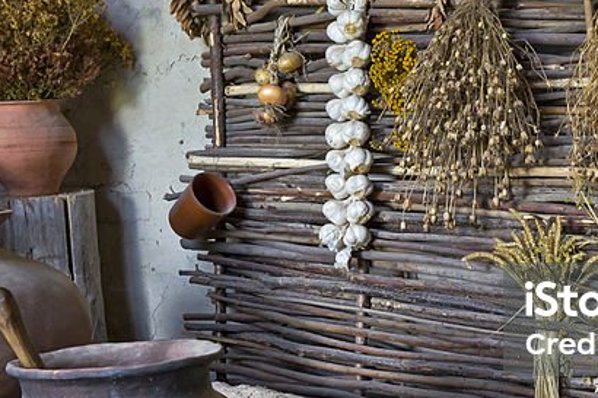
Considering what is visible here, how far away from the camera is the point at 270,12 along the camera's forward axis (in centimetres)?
294

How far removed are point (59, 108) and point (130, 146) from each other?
1.09ft

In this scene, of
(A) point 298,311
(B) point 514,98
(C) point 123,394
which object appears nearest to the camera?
(C) point 123,394

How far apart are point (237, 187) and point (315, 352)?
20.5 inches

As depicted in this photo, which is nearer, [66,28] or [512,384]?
[512,384]

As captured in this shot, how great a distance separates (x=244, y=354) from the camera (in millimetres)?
3097

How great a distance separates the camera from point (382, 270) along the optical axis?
279 cm

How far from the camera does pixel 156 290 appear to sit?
3.53m

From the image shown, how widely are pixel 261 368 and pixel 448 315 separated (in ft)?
2.11

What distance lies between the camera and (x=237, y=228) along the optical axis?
10.2ft

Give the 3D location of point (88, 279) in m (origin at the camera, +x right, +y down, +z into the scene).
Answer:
(-0.62, 0.24, 3.27)

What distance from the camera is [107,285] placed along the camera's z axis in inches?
144

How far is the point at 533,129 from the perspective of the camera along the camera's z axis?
2423 millimetres

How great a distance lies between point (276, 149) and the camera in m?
2.95

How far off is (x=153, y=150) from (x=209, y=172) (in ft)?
1.47

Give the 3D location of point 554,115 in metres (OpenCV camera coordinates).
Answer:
(0.59, -0.19, 2.47)

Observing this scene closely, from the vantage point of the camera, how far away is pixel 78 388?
1722 mm

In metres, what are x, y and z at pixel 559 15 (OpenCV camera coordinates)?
(0.59, -0.42, 2.41)

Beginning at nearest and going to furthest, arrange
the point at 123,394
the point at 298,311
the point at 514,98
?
the point at 123,394
the point at 514,98
the point at 298,311

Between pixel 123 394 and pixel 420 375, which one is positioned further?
pixel 420 375

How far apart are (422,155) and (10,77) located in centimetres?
128

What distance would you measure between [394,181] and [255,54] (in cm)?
58

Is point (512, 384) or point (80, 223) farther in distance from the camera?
point (80, 223)
